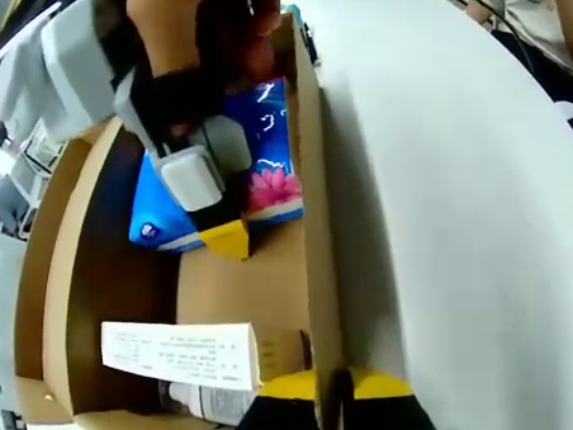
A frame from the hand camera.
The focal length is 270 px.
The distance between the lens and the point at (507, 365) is 10 centimetres.
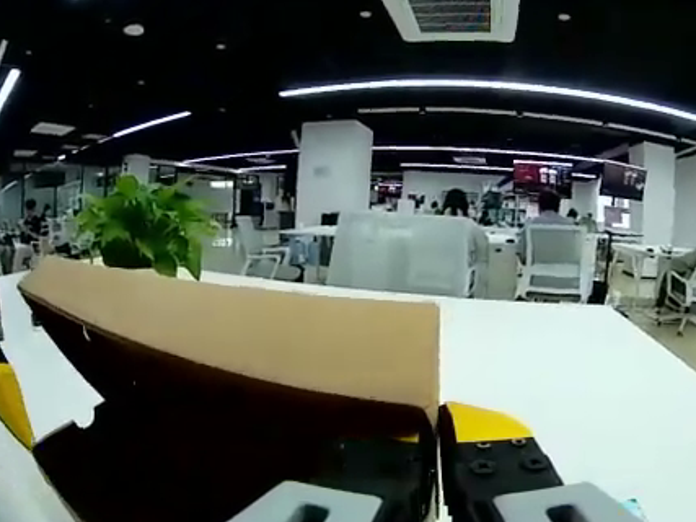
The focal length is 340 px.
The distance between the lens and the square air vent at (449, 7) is 198 centimetres.
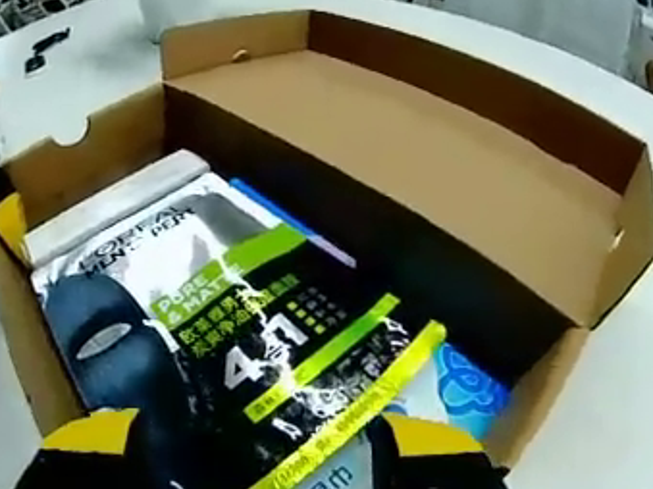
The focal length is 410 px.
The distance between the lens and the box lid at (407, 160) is 20 centimetres.
